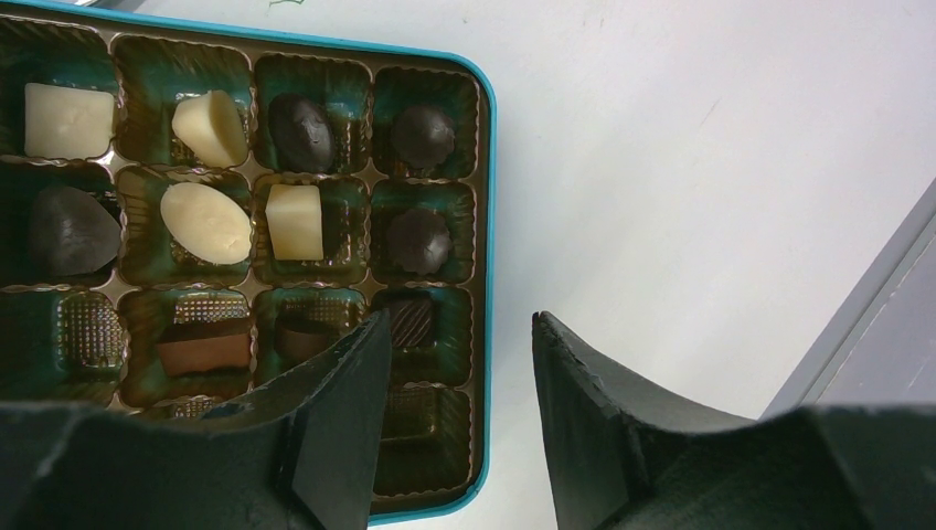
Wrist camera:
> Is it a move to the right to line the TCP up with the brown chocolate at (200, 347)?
no
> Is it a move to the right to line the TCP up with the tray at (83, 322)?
no
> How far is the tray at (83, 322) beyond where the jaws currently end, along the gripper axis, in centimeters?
approximately 1.5 centimeters
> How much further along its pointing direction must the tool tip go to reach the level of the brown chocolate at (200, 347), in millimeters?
approximately 12 millimeters
